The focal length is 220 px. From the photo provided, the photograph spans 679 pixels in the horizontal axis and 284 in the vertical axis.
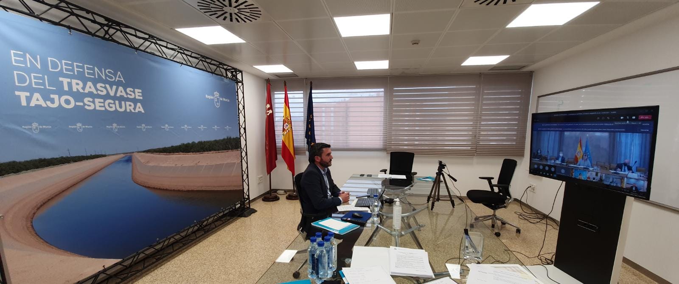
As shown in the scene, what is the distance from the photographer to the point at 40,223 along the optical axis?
167cm

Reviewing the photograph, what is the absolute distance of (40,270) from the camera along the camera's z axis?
1.67 m

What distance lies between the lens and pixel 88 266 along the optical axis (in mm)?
1939

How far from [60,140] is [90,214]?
0.68 meters

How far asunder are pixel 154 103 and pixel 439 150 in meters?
4.79

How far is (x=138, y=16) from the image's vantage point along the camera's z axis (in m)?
2.18

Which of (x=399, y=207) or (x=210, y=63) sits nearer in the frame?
(x=399, y=207)

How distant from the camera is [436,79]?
4.52 m

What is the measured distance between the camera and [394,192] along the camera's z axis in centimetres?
297

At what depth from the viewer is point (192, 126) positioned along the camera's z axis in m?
3.00

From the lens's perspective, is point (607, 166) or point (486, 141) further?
point (486, 141)

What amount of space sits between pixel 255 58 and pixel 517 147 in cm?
517

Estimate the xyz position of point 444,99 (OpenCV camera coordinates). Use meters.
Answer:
(2.17, -0.88, 4.54)

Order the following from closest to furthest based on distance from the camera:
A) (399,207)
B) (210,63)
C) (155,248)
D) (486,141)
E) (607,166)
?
(607,166) < (399,207) < (155,248) < (210,63) < (486,141)

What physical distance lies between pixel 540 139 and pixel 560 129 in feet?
0.63

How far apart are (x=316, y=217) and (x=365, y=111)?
122 inches

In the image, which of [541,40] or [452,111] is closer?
[541,40]

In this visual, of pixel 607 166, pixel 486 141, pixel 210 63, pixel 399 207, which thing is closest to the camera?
pixel 607 166

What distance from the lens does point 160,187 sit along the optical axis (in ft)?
8.55

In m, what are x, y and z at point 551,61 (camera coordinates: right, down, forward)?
(3.48, -1.31, 3.61)

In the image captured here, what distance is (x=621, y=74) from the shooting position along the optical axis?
2.57m

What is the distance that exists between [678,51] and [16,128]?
550 cm

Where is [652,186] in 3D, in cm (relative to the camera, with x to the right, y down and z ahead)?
(322, 46, 226)
